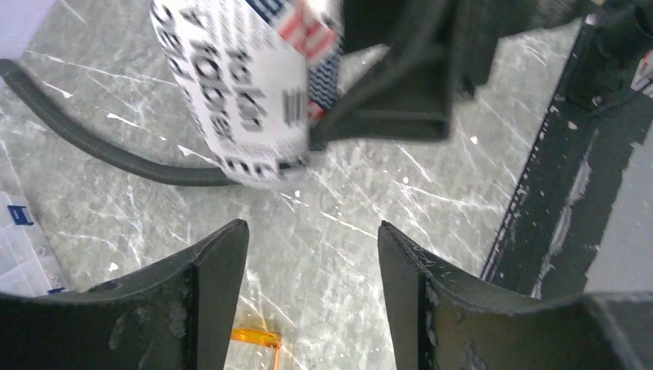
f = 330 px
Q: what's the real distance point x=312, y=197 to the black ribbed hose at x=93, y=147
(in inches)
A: 11.5 inches.
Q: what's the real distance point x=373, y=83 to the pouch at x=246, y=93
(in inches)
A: 2.3 inches.
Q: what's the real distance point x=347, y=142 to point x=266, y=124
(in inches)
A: 11.3 inches.
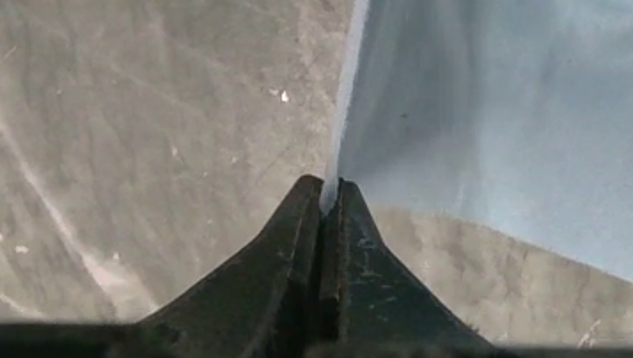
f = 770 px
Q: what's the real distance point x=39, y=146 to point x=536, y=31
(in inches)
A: 5.7 inches.
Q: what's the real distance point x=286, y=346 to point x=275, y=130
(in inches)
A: 4.9 inches.
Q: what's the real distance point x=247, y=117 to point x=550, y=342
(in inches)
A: 3.7 inches.
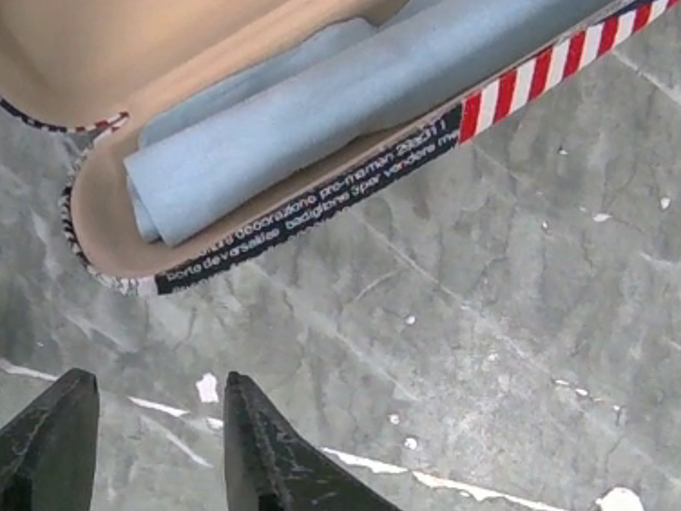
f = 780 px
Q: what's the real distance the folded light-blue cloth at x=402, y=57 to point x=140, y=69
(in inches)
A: 2.7 inches.
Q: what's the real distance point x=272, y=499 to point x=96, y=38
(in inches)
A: 5.9 inches.
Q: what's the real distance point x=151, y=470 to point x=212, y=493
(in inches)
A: 0.8 inches.
